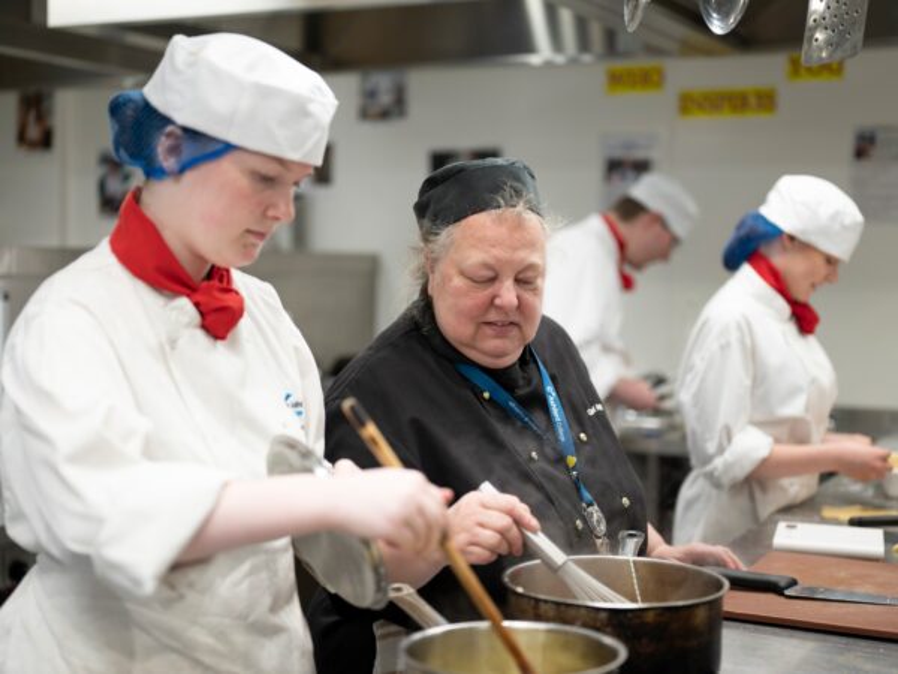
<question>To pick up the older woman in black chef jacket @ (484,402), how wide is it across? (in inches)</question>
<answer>17.4in</answer>
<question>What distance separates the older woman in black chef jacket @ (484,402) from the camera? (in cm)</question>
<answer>299.2cm</answer>
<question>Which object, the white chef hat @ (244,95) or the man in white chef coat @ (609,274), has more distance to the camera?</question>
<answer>the man in white chef coat</answer>
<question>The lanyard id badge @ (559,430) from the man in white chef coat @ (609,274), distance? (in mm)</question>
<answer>2020mm</answer>
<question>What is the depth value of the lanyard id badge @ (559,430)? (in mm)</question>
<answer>3014mm</answer>
